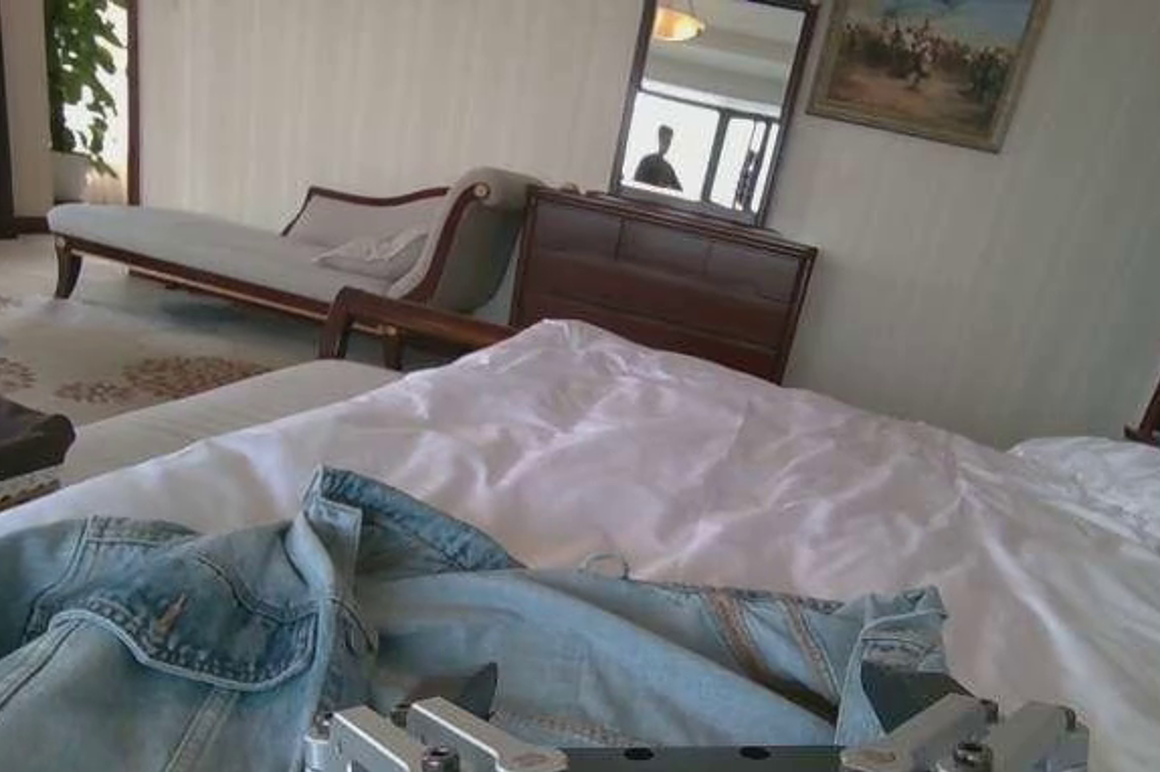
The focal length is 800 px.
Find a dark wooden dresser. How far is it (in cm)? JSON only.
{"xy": [671, 281], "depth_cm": 312.2}
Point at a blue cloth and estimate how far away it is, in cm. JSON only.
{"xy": [164, 657], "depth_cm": 39.4}
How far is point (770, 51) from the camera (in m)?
3.202
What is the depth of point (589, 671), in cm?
53.7
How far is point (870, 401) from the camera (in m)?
3.588
